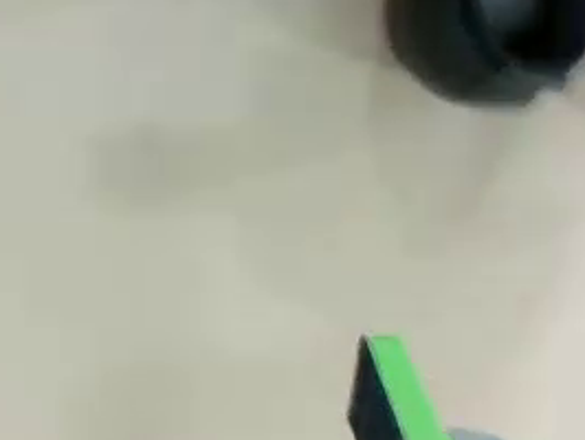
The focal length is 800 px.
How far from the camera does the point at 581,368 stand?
420 millimetres

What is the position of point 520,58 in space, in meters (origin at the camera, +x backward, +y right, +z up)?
(-0.267, 0.080, 0.054)

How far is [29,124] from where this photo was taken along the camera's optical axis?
33.7cm

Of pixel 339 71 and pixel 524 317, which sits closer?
pixel 339 71

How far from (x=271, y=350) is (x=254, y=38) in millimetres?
149

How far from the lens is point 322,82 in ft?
1.156

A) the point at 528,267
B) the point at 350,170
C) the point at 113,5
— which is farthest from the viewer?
the point at 528,267

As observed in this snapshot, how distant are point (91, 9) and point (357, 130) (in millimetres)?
130

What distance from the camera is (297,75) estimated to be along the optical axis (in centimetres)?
35.0

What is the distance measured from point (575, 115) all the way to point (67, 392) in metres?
0.283

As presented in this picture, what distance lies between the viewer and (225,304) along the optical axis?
0.376 meters

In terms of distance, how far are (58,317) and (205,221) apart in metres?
0.085

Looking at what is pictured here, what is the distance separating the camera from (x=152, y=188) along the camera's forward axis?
35.4 cm

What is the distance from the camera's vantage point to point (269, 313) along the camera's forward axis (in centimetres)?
38.1

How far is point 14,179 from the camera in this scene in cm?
34.3

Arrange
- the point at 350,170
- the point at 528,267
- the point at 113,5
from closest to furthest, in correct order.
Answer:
the point at 113,5 < the point at 350,170 < the point at 528,267

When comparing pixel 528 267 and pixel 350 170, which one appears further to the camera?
pixel 528 267

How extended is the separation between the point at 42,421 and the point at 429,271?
0.672 ft

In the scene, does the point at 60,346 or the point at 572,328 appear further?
the point at 572,328

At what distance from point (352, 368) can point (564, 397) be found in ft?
0.418

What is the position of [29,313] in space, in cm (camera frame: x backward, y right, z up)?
(-36.3, -12.3, -4.6)

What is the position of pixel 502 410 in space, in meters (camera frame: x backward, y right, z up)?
(-0.419, 0.116, -0.103)

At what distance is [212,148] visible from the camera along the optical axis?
35.3cm
